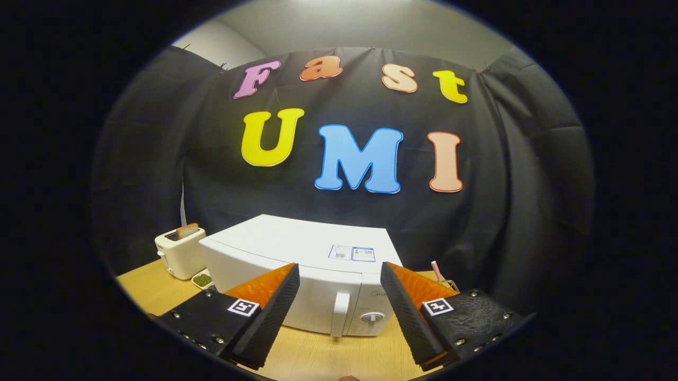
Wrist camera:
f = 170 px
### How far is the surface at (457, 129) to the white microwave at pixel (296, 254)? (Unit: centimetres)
80.6 centimetres

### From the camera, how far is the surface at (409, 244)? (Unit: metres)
0.646 metres

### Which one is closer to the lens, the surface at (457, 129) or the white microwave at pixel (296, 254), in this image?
the white microwave at pixel (296, 254)

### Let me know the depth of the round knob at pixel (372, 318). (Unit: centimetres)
21.5 centimetres

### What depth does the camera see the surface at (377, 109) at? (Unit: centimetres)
63.6 centimetres

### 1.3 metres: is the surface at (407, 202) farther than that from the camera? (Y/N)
N

